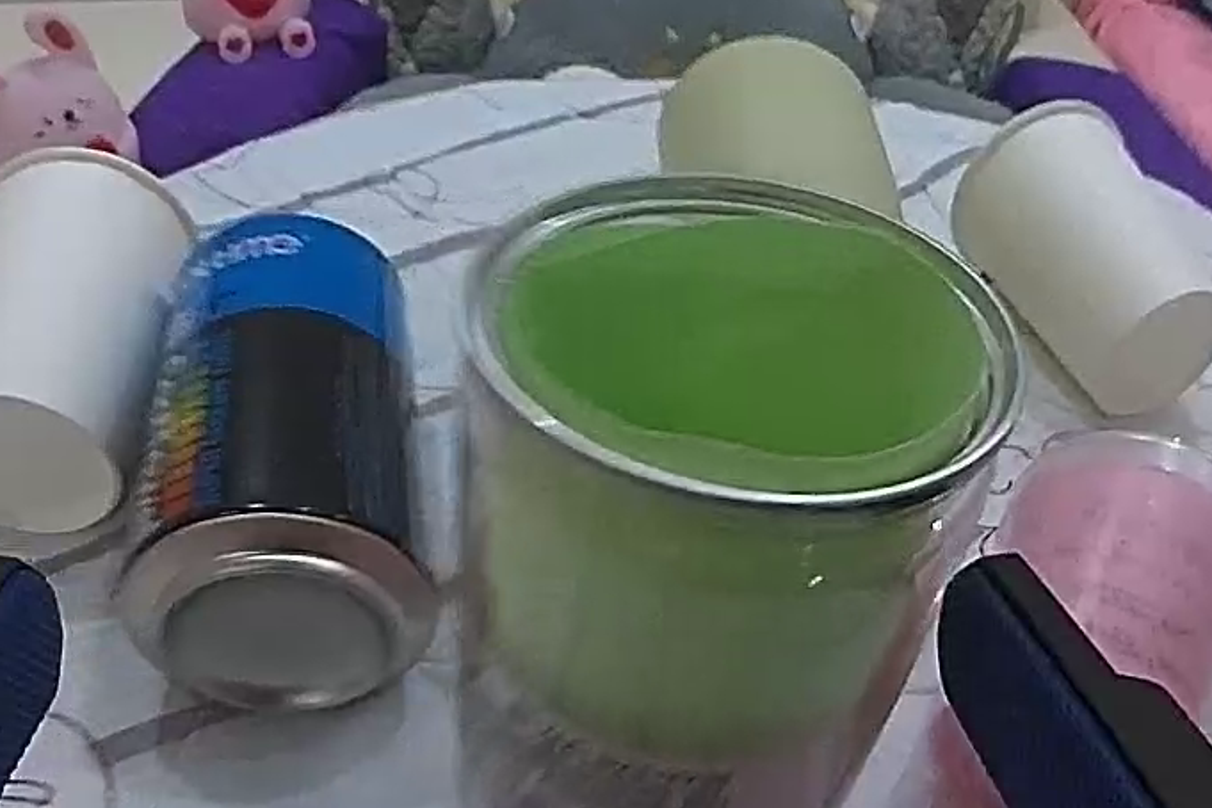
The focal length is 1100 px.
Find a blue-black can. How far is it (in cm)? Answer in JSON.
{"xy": [273, 579], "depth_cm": 19.6}
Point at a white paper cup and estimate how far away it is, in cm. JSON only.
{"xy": [75, 250], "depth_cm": 27.2}
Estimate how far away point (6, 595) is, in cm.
9.9
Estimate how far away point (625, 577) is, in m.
0.112
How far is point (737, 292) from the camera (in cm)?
14.1
